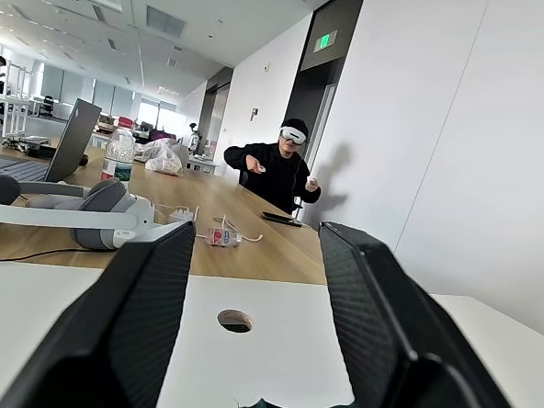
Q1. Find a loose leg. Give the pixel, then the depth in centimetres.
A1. I'd need a view that shows the loose leg, and this one doesn't.

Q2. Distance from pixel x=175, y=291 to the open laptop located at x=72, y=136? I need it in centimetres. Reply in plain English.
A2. About 85.9 centimetres.

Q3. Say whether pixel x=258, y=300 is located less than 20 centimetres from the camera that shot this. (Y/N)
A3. N

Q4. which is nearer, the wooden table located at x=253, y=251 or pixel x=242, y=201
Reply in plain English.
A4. The wooden table located at x=253, y=251 sits closer.

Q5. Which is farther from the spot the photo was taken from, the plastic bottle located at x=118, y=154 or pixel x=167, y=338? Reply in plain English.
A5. The plastic bottle located at x=118, y=154 is further.

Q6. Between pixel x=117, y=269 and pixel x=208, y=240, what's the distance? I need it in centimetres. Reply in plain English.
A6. Around 58.0 centimetres.

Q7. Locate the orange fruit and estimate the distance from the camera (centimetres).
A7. I'd need a view that shows the orange fruit, and this one doesn't.

